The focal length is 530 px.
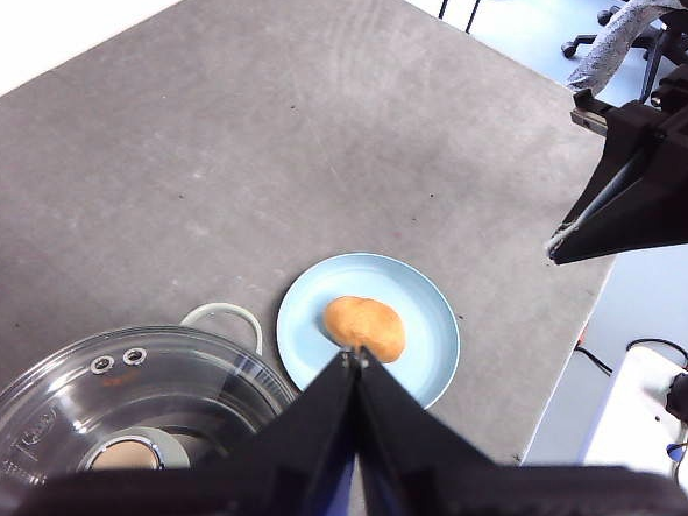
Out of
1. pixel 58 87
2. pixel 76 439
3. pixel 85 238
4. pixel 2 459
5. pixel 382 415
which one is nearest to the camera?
pixel 382 415

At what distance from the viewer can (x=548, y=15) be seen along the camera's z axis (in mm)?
2527

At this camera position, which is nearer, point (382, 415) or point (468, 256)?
point (382, 415)

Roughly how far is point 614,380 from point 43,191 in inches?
31.34

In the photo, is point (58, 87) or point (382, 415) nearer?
point (382, 415)

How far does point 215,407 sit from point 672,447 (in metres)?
0.576

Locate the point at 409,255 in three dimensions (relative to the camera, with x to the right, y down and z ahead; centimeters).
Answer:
(8.2, -0.3, 66.1)

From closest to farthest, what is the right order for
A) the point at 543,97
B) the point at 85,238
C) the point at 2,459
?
the point at 2,459 → the point at 85,238 → the point at 543,97

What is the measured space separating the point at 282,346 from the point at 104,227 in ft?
0.852

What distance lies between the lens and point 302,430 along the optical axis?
3.52 inches

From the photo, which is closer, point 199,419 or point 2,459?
point 2,459

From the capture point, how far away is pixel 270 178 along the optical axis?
69.9 cm

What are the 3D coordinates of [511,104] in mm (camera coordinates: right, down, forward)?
(270, -248, 848)

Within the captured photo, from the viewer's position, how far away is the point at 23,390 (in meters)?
0.388

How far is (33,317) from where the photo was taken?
1.820 ft

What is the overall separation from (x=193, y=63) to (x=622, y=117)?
69.4 cm

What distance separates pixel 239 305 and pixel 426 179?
0.317 meters

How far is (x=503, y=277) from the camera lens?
26.02 inches

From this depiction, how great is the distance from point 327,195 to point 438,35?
0.422m

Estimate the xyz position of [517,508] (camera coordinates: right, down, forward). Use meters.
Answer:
(0.017, 0.025, 0.052)

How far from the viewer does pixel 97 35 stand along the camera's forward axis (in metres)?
0.792

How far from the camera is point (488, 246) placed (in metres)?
0.685

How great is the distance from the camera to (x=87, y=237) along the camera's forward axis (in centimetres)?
61.5
